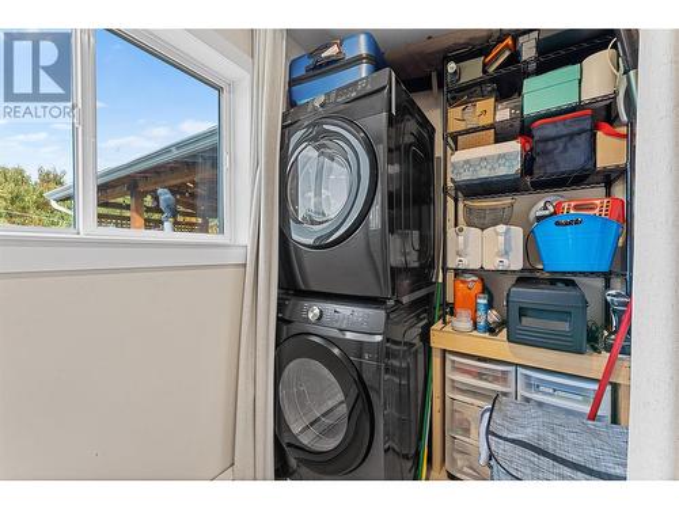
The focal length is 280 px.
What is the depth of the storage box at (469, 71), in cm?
153.1
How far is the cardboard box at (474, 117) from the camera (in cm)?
152.8
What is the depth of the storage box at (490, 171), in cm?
143.4
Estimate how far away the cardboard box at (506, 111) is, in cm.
145.3
